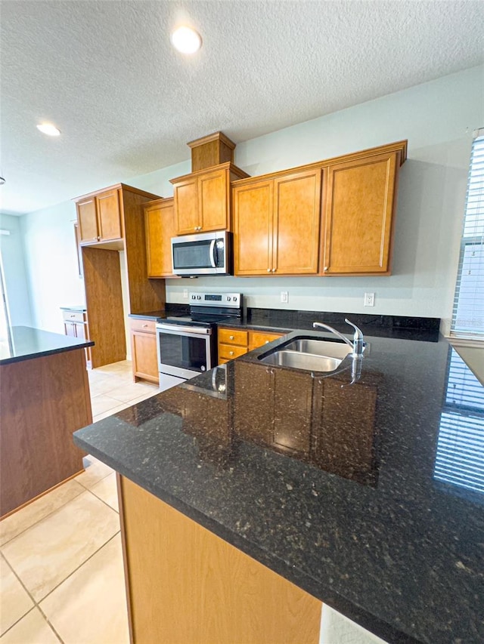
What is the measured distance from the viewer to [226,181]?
8.25 feet

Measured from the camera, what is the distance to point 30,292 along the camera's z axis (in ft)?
19.2

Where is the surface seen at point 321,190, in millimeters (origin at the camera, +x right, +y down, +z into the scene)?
(651, -1074, 2131)

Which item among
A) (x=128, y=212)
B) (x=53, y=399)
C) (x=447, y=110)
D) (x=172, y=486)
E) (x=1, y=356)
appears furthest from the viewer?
(x=128, y=212)

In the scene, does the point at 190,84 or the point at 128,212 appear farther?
the point at 128,212

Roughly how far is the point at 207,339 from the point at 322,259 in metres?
1.27

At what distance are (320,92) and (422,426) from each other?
8.15 feet

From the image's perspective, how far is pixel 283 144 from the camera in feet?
8.47

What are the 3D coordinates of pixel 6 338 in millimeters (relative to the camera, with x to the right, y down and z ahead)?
(-1607, 113, 1780)

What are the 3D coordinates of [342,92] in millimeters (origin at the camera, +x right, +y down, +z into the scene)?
(793, -1806, 2051)

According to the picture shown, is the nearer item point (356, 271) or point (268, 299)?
point (356, 271)

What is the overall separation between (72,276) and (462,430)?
574cm

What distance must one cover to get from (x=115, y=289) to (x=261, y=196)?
2.80 m

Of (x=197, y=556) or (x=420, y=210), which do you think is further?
(x=420, y=210)

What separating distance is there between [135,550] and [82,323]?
156 inches

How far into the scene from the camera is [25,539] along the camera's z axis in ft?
4.39

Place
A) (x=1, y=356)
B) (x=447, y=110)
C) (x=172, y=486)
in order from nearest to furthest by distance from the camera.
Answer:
1. (x=172, y=486)
2. (x=1, y=356)
3. (x=447, y=110)

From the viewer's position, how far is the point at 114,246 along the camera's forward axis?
146 inches

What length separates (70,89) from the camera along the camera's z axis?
2.01m

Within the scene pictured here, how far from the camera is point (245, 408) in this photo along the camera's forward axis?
78 cm

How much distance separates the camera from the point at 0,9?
1.40 m

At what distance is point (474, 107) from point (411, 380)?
2.20m

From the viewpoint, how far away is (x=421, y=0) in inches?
53.5
